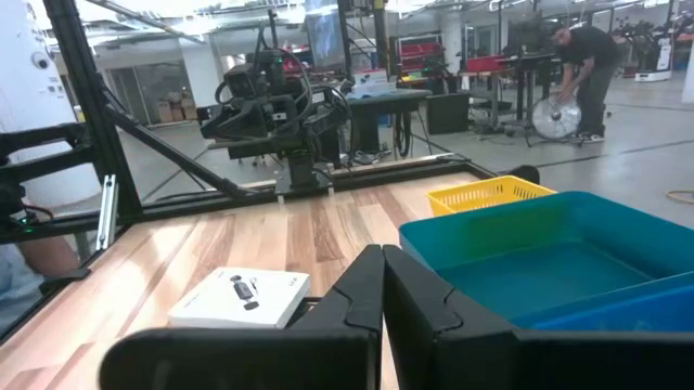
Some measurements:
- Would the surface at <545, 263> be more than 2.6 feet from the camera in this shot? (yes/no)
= No
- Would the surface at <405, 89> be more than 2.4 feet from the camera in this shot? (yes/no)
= Yes
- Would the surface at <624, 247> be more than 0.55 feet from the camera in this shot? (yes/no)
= Yes
